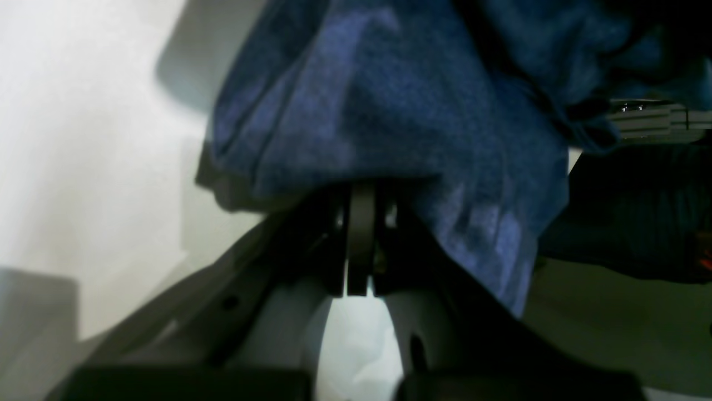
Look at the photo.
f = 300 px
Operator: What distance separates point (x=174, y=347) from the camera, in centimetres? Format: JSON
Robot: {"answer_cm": 5.0}
